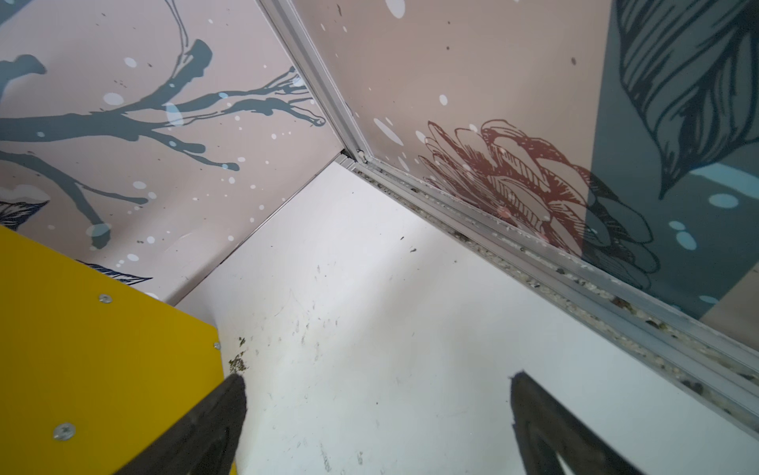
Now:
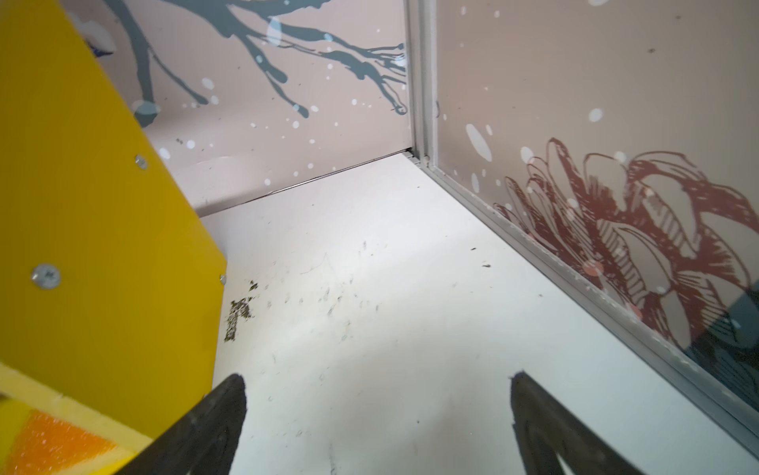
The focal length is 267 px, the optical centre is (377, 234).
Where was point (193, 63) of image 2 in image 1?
[119, 174]
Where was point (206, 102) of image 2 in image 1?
[146, 200]
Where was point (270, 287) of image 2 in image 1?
[254, 337]
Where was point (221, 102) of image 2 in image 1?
[159, 194]
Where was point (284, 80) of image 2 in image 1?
[202, 149]
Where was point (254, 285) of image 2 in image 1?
[242, 340]
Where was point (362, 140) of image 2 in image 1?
[296, 164]
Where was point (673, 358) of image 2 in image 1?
[576, 265]
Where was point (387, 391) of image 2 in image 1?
[353, 388]
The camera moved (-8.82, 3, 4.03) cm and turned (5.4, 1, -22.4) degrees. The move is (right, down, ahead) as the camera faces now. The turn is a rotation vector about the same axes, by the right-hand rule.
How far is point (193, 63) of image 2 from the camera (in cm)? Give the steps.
In image 1: (119, 174)
Lens distortion: small, but non-square pixels can throw off triangulation
Depth ≈ 36.3 cm
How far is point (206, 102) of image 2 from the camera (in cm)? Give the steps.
In image 1: (146, 200)
Lens distortion: small, but non-square pixels can throw off triangulation
Depth ≈ 39.0 cm
